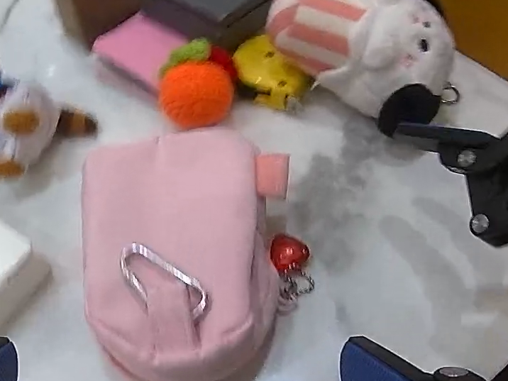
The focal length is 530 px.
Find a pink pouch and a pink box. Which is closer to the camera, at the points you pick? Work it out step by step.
Pink pouch: pixel (173, 254), depth ≈ 24.0 cm
Pink box: pixel (138, 50), depth ≈ 34.7 cm
Compare the depths: 24.0 < 34.7
Closer to the camera: pink pouch
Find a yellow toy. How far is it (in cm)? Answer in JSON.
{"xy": [273, 72], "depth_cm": 32.2}
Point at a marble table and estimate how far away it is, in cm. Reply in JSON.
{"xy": [355, 239], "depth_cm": 28.1}
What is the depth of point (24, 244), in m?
0.266
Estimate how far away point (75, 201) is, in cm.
31.5
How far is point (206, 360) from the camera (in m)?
0.217
